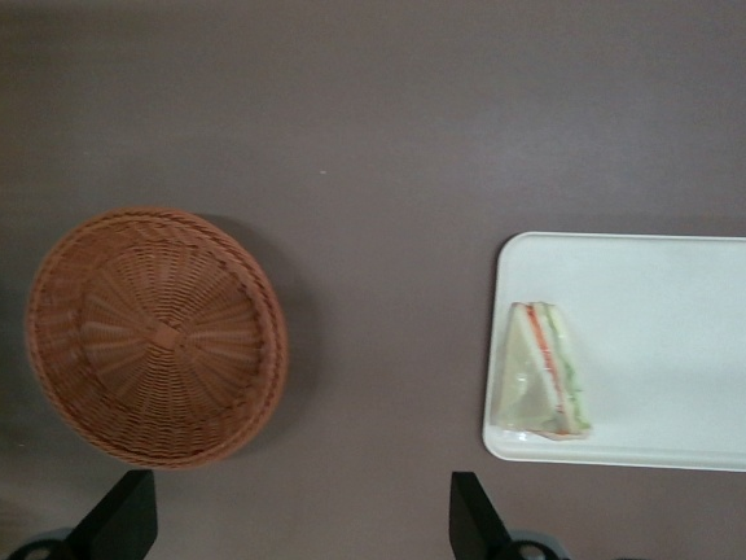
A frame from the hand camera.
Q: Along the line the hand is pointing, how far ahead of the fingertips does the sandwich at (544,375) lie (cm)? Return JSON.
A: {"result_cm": 33.7}
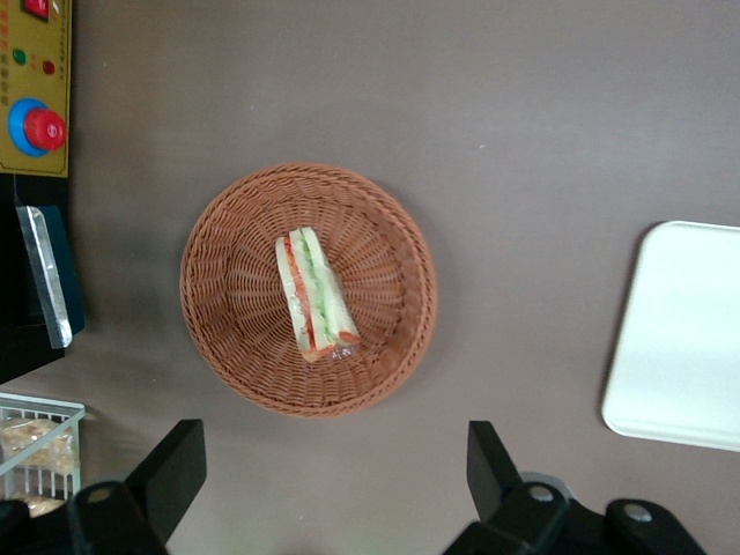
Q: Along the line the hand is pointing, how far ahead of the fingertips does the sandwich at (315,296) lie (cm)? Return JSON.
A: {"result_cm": 29.9}
